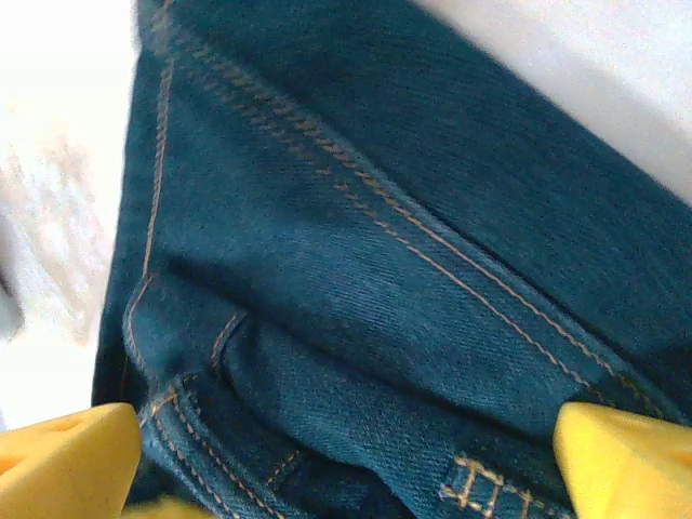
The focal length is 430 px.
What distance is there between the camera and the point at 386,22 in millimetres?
98

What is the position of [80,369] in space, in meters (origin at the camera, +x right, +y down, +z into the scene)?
(-0.182, 0.072, 0.289)

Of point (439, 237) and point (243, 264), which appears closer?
point (439, 237)

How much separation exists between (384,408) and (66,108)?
0.20m

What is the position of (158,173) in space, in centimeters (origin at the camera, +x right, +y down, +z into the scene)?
(-7.0, -3.4, 15.8)

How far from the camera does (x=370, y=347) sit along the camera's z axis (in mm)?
116

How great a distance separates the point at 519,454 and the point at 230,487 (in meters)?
0.07

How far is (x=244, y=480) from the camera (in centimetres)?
10.5

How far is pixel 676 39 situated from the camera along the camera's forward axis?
0.07 m

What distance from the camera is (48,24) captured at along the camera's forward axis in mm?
188

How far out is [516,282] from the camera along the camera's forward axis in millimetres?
94

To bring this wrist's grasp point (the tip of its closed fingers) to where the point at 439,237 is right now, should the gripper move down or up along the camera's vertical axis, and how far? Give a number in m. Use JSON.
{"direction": "up", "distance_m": 0.042}

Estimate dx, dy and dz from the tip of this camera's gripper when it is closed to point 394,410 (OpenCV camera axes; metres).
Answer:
(0.011, 0.001, 0.011)

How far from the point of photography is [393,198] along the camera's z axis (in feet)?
0.35

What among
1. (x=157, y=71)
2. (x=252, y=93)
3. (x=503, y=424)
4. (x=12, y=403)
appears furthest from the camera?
(x=12, y=403)

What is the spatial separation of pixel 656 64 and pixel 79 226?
0.25m

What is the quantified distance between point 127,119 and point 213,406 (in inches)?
4.87

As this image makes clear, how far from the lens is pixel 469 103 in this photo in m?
0.09

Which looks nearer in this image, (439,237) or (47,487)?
(47,487)

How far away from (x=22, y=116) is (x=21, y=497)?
24.5 cm

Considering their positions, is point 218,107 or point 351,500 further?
point 218,107

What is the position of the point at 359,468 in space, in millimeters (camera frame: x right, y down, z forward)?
(3, 53, 109)

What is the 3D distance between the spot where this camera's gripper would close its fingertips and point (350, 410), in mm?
14

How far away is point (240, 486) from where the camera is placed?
0.342 feet

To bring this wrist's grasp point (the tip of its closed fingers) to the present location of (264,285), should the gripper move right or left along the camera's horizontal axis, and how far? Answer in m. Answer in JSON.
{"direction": "left", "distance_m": 0.026}

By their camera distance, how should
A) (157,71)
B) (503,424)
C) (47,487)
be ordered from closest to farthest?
(47,487)
(503,424)
(157,71)

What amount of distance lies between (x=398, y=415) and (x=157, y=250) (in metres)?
0.11
